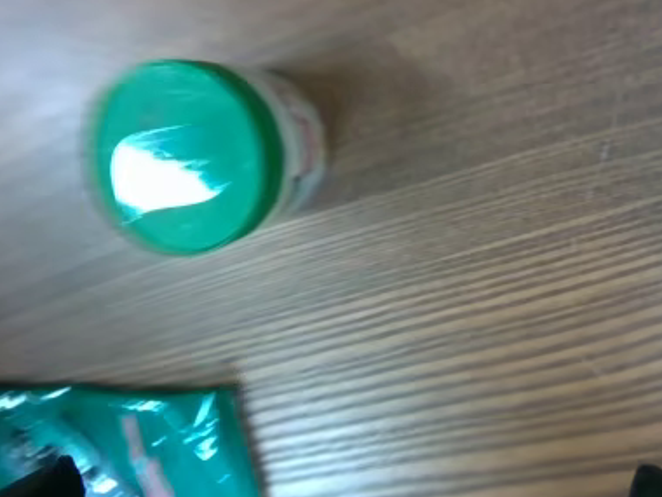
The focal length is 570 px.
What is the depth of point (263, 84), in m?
0.204
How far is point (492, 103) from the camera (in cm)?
24.3
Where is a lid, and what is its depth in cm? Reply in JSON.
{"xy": [190, 161], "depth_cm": 19.1}
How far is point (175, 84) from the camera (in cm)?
18.5
